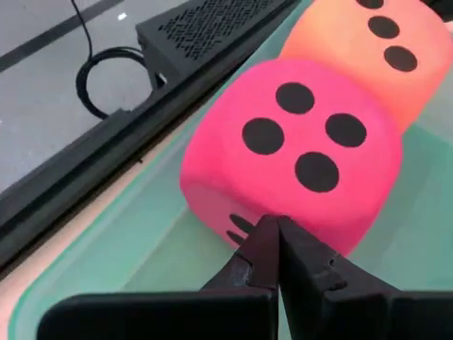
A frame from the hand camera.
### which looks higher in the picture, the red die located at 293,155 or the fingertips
the red die located at 293,155

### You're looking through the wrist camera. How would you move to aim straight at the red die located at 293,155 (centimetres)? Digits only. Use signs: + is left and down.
(-0.6, -2.4)

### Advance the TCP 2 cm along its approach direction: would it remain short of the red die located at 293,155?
no

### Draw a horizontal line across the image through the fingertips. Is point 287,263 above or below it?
below

